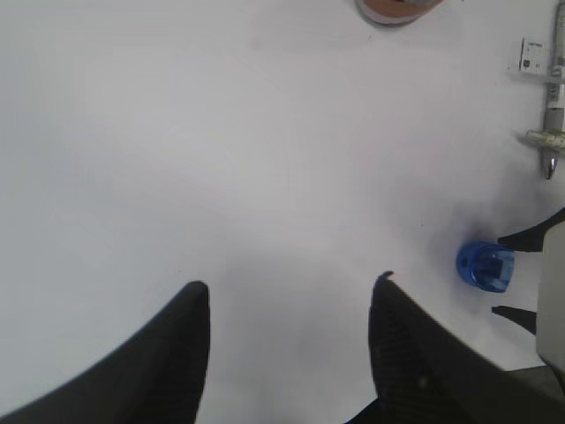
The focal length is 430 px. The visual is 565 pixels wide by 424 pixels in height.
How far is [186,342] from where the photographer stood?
0.10 m

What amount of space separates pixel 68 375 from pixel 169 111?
7.37 inches

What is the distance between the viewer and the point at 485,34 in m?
0.33

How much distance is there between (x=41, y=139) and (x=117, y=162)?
48mm

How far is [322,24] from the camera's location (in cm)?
30.9

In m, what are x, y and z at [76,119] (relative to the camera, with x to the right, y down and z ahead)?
(-0.134, -0.050, 0.284)

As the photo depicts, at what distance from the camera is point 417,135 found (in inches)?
12.84

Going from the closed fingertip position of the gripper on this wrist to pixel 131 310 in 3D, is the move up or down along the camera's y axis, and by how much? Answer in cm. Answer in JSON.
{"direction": "down", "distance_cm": 4.5}

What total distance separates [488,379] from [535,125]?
1.074ft

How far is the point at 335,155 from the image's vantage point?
31.6 cm

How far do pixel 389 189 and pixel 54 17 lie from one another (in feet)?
0.83

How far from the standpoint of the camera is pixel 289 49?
306 mm

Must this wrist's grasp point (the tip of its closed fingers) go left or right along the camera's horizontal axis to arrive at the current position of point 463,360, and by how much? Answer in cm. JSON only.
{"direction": "right", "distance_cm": 3.0}

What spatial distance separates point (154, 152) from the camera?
0.29m

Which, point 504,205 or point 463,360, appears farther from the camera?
point 504,205

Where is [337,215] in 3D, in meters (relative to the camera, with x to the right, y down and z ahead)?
(0.040, 0.013, 0.318)

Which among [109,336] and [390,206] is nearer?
[109,336]

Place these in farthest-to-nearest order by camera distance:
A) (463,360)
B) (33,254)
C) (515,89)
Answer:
(515,89) > (33,254) > (463,360)

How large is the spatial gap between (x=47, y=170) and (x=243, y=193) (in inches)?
4.99

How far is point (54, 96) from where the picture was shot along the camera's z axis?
281 mm

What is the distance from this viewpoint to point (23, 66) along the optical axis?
27.7cm

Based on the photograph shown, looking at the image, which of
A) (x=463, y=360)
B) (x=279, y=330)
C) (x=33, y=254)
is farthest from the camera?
(x=279, y=330)

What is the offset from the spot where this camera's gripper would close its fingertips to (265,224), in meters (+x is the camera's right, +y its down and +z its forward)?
(-0.015, -0.012, 0.188)

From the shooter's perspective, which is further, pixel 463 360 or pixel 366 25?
pixel 366 25

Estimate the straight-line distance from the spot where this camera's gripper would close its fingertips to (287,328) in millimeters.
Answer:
204

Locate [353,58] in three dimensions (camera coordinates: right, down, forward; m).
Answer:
(0.051, -0.100, 0.314)

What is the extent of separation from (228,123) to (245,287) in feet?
0.38
